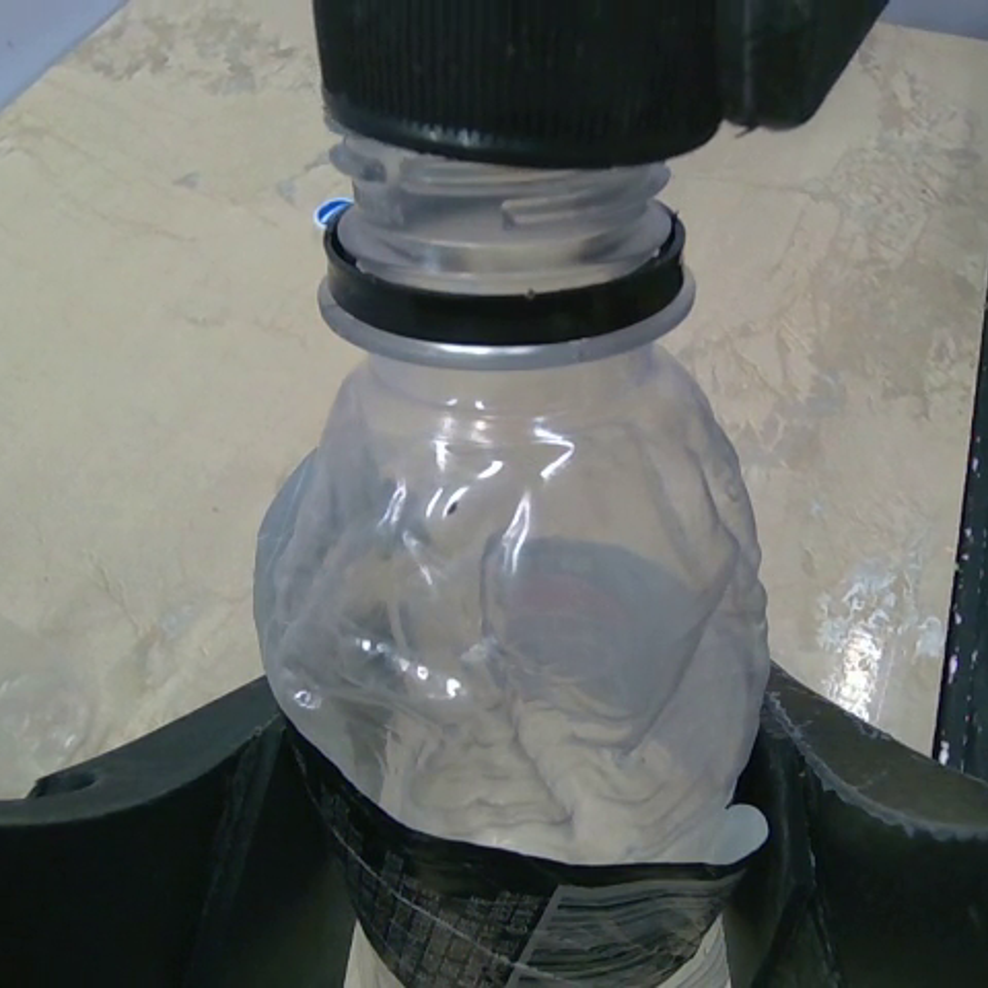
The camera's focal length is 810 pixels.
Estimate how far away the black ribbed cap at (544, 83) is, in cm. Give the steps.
Physical span ≈ 2.6 cm
Edges: (324, 83), (717, 83)
Span in the image = 717 − 324 = 393 px
Depth = focal length × physical span ÷ span in the image = 810 × 2.6 ÷ 393 = 5.4 cm
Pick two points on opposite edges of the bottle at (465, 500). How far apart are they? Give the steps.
Physical span ≈ 4.8 cm
Edges: (289, 496), (750, 508)
Span in the image = √((750 − 289)² + (508 − 496)²) = 461 px
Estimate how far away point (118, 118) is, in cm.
57.8
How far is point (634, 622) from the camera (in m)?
0.07
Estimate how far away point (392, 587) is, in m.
0.07
